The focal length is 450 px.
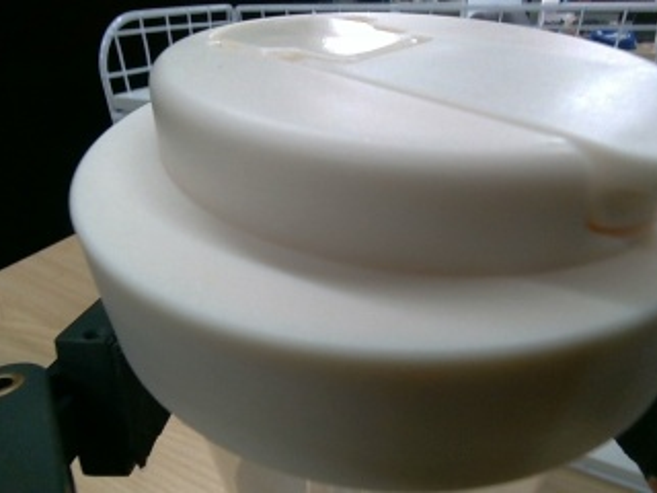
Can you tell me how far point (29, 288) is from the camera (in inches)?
18.31

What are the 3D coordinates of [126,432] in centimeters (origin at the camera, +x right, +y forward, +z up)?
(-3.3, 7.3, -3.0)

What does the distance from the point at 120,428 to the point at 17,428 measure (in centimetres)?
1.8

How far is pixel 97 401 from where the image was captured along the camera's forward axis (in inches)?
2.79

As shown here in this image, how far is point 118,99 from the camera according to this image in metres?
0.312

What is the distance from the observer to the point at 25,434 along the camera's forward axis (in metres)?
0.056

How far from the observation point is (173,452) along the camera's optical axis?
0.955ft

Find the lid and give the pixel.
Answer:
(413, 237)

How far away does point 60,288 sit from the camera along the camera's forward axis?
463 millimetres

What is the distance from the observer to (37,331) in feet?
1.332

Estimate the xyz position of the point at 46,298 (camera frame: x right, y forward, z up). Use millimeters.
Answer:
(-283, 448, -53)

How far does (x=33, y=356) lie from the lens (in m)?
0.379

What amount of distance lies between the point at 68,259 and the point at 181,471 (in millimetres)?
335

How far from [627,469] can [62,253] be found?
569 millimetres
